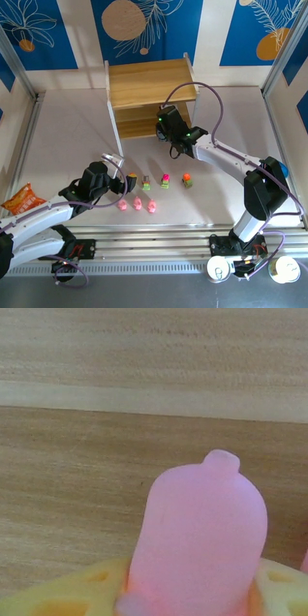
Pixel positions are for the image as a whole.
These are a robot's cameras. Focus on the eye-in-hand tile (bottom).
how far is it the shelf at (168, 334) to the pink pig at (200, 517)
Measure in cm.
8.0 cm.

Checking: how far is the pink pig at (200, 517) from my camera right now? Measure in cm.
8.2 cm.

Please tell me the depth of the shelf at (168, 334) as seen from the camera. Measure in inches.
5.3 in.

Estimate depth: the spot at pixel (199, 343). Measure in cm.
13.3 cm.

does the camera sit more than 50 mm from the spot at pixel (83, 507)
Yes.

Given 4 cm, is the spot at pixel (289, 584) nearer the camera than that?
No.

